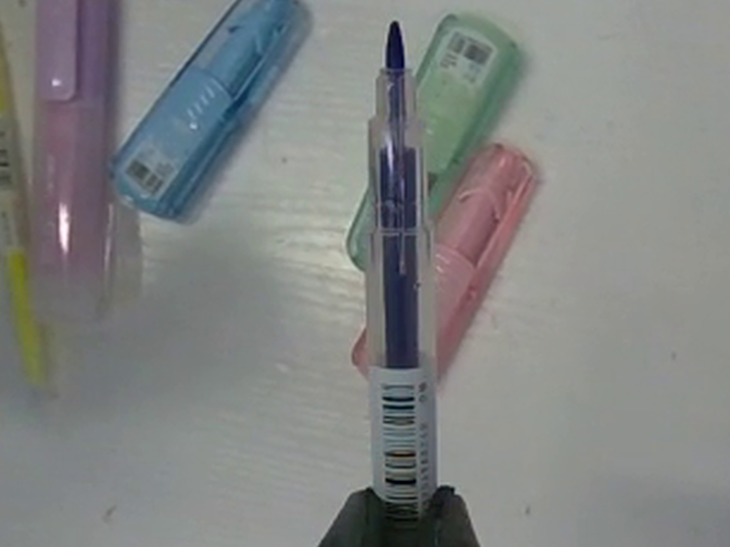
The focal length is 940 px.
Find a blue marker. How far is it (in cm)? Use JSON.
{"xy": [208, 103], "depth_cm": 29.8}
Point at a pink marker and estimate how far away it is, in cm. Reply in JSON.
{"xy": [476, 239], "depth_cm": 28.9}
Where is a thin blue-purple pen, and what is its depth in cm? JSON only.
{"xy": [400, 260], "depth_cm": 12.7}
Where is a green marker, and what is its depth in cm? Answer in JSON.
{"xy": [464, 91], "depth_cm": 28.6}
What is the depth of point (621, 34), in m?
0.290
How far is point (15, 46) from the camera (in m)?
0.320
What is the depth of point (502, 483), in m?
0.304
